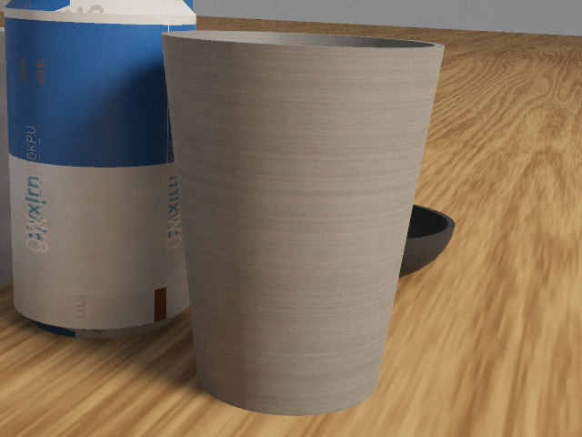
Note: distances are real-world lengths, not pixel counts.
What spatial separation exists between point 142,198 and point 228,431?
0.303ft

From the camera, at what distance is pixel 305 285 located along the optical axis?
0.833 ft

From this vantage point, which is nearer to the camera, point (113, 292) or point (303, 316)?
point (303, 316)

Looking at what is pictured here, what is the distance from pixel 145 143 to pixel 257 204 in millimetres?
75

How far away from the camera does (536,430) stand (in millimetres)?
267

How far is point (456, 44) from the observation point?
2.897m

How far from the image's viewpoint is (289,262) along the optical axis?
25.1cm

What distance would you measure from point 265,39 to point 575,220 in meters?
0.297

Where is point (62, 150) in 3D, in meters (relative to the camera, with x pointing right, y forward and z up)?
(-0.077, 0.300, 0.023)

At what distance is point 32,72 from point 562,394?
207mm

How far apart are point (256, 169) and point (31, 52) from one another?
103 millimetres

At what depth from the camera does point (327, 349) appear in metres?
0.263

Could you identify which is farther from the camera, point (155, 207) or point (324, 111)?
point (155, 207)

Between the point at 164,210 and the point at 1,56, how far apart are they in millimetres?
104

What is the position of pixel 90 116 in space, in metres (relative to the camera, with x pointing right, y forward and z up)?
(-0.067, 0.296, 0.034)

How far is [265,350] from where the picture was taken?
10.33 inches

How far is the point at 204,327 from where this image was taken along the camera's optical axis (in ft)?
0.899

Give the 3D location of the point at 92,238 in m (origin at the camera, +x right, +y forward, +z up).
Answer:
(-0.069, 0.307, -0.007)

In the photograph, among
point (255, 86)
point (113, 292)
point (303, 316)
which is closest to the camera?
point (255, 86)

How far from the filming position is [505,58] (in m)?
2.197

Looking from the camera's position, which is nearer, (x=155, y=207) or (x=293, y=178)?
(x=293, y=178)

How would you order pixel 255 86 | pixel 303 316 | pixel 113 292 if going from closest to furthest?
pixel 255 86, pixel 303 316, pixel 113 292

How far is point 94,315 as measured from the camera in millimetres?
313
